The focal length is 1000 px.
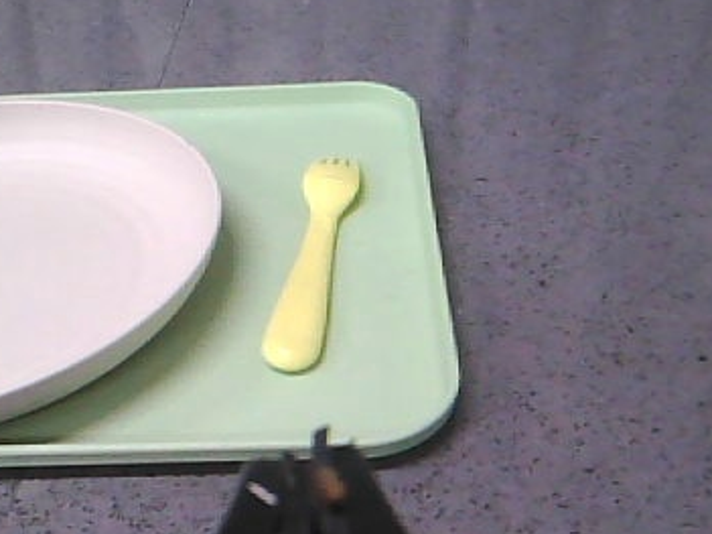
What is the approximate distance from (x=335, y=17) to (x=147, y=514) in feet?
1.375

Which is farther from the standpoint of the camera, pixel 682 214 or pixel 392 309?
pixel 682 214

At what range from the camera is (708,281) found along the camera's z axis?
0.408 metres

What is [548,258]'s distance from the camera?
42.3 centimetres

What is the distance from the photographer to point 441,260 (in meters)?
0.402

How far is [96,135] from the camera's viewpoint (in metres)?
0.475

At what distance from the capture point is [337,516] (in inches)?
3.76

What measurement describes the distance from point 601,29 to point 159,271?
33.8 centimetres

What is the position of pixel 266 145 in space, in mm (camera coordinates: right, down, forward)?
(-46, -62, 507)

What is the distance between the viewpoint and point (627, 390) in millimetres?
358

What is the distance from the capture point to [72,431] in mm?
343

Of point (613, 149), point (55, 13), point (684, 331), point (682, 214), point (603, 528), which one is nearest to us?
point (603, 528)

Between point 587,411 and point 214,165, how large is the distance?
229 mm

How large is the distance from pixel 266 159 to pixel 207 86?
4.10 inches

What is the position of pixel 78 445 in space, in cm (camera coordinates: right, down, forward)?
(-9.0, 5.8, 32.0)

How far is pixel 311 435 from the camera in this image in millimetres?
337

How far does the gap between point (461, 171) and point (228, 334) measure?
0.159 metres

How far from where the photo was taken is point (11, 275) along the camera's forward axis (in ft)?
1.368

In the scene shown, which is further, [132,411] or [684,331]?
[684,331]

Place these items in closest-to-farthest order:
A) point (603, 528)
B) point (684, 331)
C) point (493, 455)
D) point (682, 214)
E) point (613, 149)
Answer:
point (603, 528) → point (493, 455) → point (684, 331) → point (682, 214) → point (613, 149)

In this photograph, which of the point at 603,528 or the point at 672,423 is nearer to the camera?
the point at 603,528

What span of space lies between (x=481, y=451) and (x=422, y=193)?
0.148 metres

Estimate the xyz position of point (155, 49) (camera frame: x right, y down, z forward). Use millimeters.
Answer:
(-126, -137, 621)
